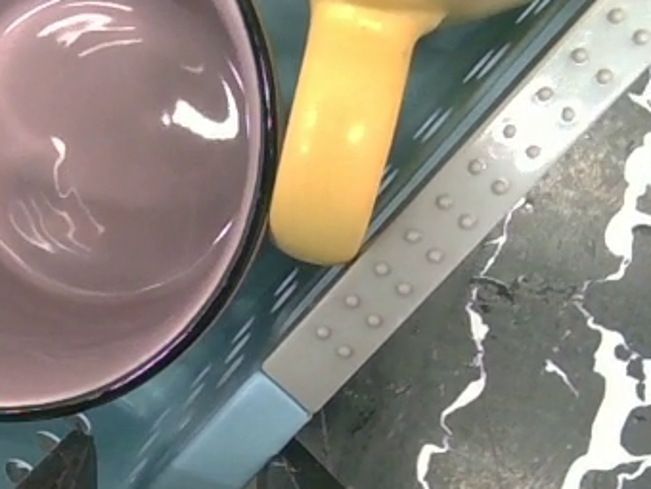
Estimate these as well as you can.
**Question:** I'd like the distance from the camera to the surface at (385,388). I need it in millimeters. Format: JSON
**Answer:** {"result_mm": 211}

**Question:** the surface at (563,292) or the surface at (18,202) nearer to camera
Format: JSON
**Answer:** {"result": "surface at (18,202)"}

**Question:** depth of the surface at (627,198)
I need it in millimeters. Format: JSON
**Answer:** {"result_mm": 205}

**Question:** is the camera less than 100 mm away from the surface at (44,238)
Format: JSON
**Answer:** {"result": false}

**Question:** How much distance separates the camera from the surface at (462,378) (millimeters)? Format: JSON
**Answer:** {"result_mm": 210}

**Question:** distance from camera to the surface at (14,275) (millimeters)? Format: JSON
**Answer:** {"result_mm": 146}

